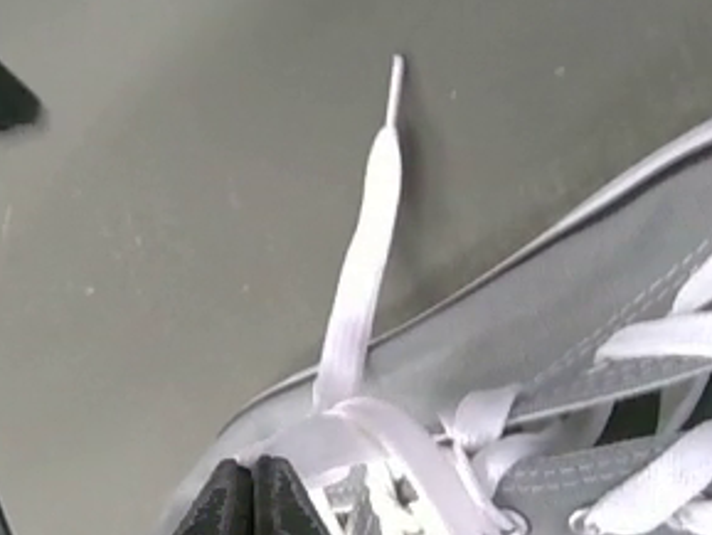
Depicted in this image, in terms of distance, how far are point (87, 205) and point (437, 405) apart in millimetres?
169

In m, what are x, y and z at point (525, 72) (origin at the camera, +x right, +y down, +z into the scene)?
(0.040, -0.046, 0.240)

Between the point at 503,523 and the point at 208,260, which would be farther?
the point at 208,260

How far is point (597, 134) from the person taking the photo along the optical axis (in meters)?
0.231

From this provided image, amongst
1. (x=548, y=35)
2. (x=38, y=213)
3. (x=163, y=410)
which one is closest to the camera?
(x=548, y=35)

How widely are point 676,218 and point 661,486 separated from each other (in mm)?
53

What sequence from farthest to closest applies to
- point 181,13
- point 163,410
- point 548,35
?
1. point 163,410
2. point 181,13
3. point 548,35

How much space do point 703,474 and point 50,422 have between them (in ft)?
0.855

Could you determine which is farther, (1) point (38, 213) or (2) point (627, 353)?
(1) point (38, 213)

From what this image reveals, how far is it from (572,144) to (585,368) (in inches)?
2.65

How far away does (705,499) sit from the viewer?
0.169 metres

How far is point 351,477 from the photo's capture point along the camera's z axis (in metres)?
0.192

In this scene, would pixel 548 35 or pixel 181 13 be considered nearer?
pixel 548 35

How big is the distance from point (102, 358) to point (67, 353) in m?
0.019

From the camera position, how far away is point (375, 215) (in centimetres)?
26.1

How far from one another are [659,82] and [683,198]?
4.1 cm

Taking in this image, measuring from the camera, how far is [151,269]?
31.8cm

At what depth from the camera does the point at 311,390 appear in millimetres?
245

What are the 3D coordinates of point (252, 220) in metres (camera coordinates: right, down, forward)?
(-0.032, -0.014, 0.292)

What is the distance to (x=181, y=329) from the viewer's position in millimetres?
313

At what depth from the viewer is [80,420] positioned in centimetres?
34.6

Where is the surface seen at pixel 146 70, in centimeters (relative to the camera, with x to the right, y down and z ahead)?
(-6.7, -6.3, 31.0)

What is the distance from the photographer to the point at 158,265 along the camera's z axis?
0.315m
